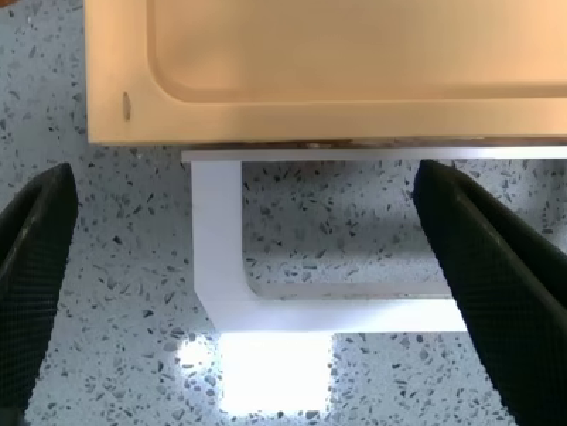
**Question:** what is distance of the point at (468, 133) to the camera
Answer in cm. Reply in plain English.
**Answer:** Relative to the camera, the point at (468, 133) sits at a depth of 10.3 centimeters.

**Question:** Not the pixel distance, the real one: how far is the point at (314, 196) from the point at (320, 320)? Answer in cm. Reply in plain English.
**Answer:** The segment joining the point at (314, 196) and the point at (320, 320) has a length of 5.4 centimeters.

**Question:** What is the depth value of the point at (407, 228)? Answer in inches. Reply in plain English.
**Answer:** The distance between the lens and the point at (407, 228) is 7.3 inches.

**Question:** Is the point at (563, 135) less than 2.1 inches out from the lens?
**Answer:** Nope.

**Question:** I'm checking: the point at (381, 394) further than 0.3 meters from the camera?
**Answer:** Nope.

